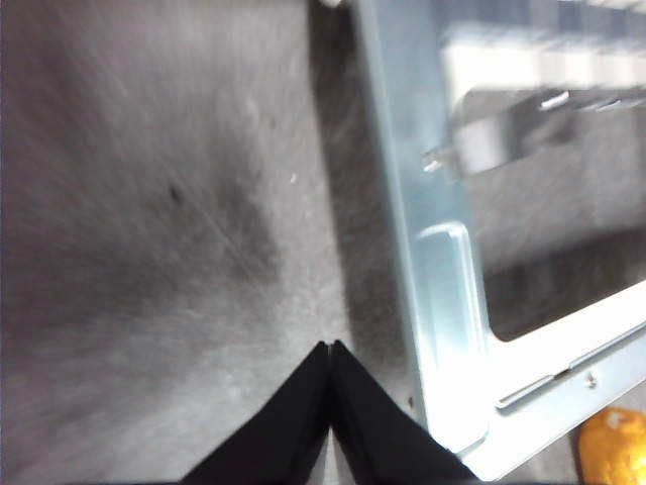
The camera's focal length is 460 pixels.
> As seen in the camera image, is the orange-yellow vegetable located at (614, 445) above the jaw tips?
no
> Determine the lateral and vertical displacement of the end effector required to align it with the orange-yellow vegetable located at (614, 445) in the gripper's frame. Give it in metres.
0.141 metres to the right; 0.105 metres down
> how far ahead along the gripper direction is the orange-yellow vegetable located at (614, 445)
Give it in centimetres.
7.5 centimetres
